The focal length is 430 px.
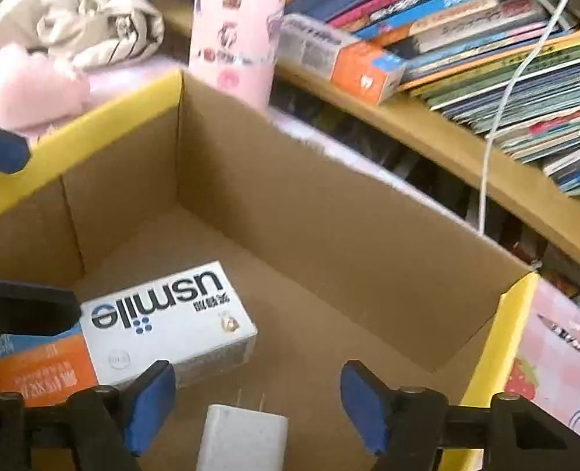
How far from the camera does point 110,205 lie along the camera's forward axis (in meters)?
0.265

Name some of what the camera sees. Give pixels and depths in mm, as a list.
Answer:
- box floor (328,321): 291 mm

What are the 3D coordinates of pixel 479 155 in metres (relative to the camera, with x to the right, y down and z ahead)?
(0.192, -0.082, 0.408)

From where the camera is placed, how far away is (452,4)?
0.367 metres

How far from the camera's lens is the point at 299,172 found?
245 mm

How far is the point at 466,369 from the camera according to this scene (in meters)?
0.197

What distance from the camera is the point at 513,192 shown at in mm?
384

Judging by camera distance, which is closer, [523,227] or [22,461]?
[22,461]

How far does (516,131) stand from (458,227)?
0.877 ft

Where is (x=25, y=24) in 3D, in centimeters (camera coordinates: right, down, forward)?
(-31.8, -27.1, 42.3)

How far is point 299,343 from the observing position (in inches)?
10.94

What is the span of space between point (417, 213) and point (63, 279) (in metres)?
0.222

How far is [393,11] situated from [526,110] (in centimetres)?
16.8

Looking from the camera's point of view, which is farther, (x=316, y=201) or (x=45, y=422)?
(x=316, y=201)

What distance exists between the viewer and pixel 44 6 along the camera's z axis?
420 millimetres

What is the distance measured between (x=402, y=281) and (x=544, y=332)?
18.4 centimetres

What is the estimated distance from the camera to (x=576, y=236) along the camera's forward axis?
1.198 feet

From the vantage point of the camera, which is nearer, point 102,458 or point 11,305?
point 102,458
